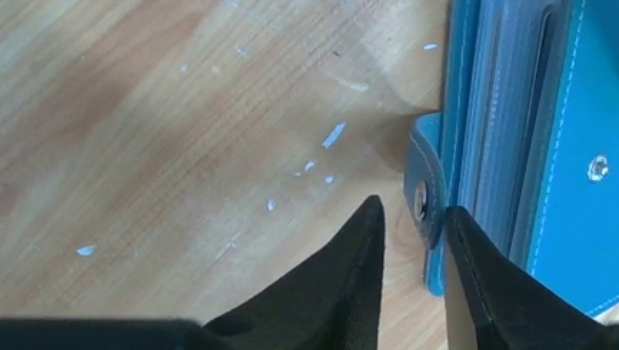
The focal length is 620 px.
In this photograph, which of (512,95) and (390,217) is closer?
(512,95)

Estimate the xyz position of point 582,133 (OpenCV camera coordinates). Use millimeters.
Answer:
(71, -11, 152)

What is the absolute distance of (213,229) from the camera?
0.18 metres

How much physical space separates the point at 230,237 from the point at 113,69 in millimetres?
55

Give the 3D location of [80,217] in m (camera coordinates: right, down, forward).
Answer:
(-0.056, 0.010, 0.167)

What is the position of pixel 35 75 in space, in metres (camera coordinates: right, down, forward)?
(-0.062, -0.023, 0.152)

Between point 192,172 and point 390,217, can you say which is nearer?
point 192,172

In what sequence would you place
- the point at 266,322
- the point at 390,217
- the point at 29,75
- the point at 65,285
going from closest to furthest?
the point at 266,322 < the point at 29,75 < the point at 65,285 < the point at 390,217

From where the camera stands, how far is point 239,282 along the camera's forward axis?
0.19 metres

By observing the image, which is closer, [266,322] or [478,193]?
[266,322]

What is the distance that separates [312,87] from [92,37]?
2.17 inches

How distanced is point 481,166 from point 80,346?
15.1 cm

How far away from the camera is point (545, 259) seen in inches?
6.37

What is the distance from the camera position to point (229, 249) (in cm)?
18.1

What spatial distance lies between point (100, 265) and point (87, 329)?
5.60 inches

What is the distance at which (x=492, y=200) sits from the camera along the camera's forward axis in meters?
0.17

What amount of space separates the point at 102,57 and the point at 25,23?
1.7 centimetres

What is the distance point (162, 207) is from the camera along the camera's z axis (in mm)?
172

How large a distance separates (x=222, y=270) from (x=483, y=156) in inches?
3.19

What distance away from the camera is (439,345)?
21.7 centimetres

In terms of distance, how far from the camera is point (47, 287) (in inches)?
6.74

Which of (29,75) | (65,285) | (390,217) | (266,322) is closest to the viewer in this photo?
(266,322)

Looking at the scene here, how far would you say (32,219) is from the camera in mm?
164
